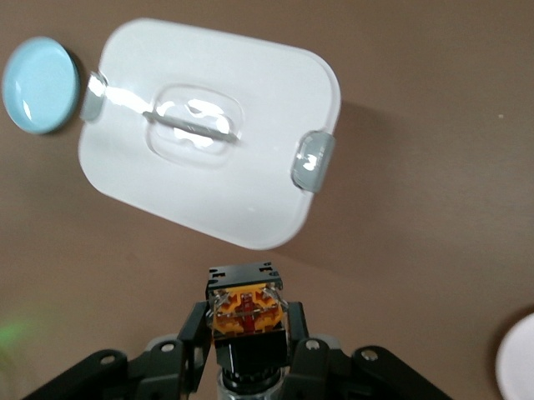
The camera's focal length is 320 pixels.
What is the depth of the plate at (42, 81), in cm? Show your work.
Actual size ≈ 19.4 cm
Opposite edges: (40, 37), (40, 133)
Size in pixels = 133 - 37 = 96 px
Depth = focal length * actual size / size in pixels = 320 * 19.4 / 96 = 64.7 cm
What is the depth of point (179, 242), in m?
0.57
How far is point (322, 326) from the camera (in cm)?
50.6
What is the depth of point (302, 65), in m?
0.36
